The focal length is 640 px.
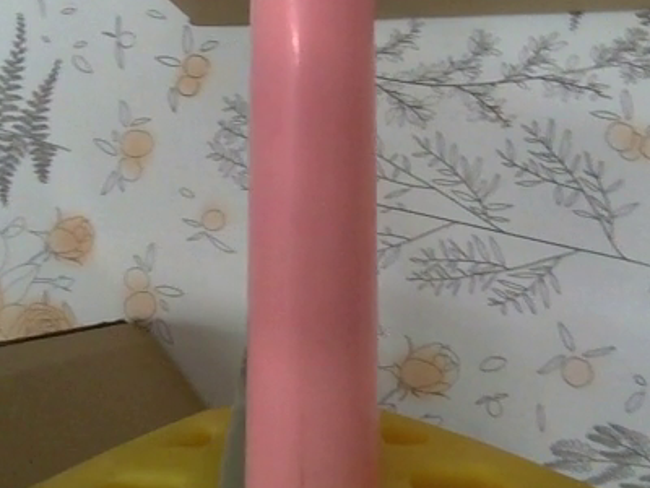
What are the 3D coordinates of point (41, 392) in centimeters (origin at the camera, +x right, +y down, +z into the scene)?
(-7.2, 3.8, 16.1)

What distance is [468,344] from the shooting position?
21.6cm

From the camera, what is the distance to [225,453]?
7.5 centimetres

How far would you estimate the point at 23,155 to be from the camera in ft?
0.81

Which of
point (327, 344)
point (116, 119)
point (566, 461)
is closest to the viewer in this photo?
point (327, 344)

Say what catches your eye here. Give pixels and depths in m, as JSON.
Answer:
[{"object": "pink rod", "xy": [311, 181], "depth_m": 0.062}]

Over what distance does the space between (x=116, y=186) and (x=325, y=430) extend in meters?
0.20

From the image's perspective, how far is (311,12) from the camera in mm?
62

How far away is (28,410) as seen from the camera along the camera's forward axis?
6.03 inches

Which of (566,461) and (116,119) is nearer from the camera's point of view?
(566,461)

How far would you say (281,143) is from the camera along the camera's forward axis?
2.46 inches

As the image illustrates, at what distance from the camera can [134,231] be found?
0.777 ft

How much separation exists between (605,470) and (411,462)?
0.16 m

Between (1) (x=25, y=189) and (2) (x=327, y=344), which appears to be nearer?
(2) (x=327, y=344)

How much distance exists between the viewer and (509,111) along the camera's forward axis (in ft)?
0.71

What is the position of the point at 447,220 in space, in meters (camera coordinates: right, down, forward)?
(0.041, -0.008, 0.219)

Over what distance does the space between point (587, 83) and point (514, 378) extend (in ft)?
0.33
